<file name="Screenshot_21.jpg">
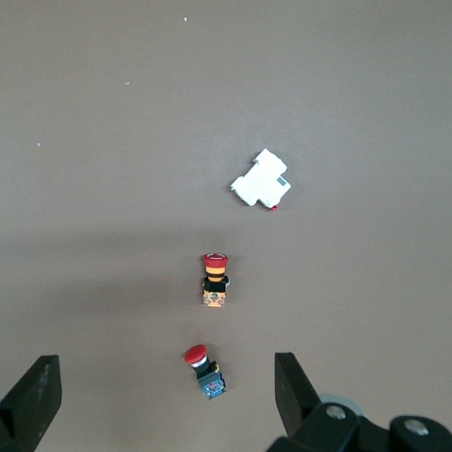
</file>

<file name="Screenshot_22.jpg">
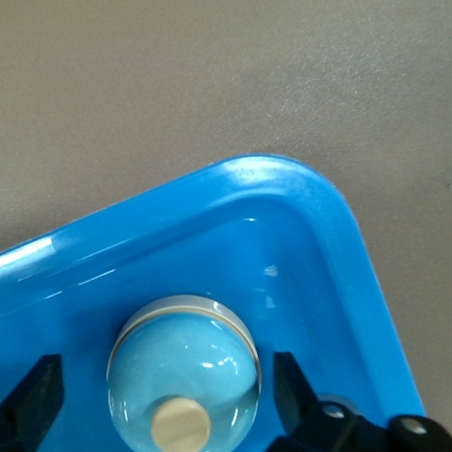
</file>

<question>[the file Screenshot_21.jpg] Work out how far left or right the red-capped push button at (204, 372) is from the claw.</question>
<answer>Right: 0.035 m</answer>
